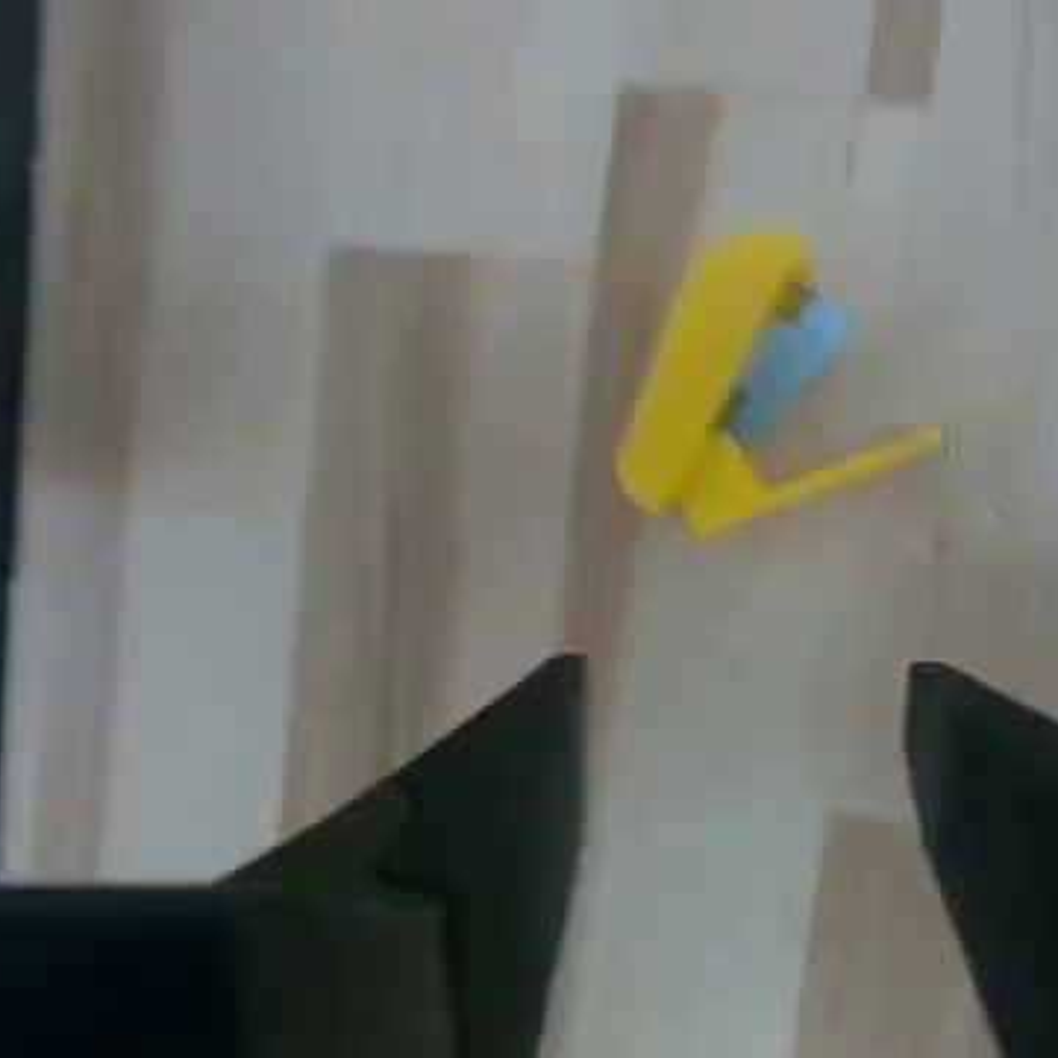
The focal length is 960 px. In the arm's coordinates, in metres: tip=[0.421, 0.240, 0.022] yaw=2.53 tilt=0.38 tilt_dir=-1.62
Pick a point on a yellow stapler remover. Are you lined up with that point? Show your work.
Yellow stapler remover: at (753, 336)
Spot straight below the gripper: (775, 653)
Gap right in the image: about -0.001 m
Gap up in the image: about 0.043 m
Image right, in the arm's axes = (cos(yaw), sin(yaw)) = (cos(2.53), sin(2.53)) = (-0.819, 0.574)
Image up, in the arm's axes = (-sin(yaw), cos(yaw)) = (-0.574, -0.819)
Move = gap right * image right + gap up * image up = -0.001 * (-0.819, 0.574) + 0.043 * (-0.574, -0.819) = (-0.024, -0.036) m
Goal = tip + move = (0.421, 0.240) + (-0.024, -0.036) = (0.397, 0.204) m
Distance to move = sqrt((-0.024)^2 + (-0.036)^2) = 0.043 m
Lined up (within 0.02 m)? 0.043 >= 0.02, so no
